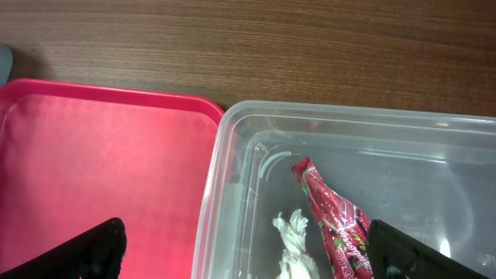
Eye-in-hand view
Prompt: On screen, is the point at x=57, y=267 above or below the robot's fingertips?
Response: below

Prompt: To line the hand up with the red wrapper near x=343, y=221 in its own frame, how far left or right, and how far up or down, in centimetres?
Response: 8.3 cm right, then 8.1 cm down

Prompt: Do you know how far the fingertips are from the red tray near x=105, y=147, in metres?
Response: about 0.238 m

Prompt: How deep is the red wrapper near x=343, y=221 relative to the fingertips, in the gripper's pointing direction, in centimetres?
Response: about 9.3 cm

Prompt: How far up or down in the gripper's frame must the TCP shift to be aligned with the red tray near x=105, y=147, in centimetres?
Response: 5.2 cm down

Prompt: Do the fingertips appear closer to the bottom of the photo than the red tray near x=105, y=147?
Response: yes

